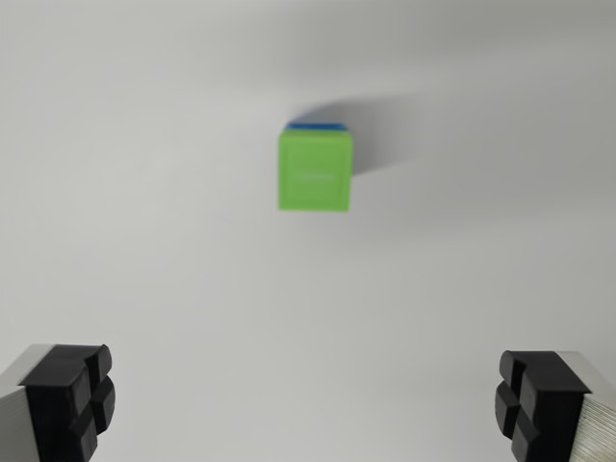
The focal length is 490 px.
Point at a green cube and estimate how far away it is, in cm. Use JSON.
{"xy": [315, 154], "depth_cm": 35.3}
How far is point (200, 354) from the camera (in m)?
0.52
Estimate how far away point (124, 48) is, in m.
0.43
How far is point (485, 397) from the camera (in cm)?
53.2
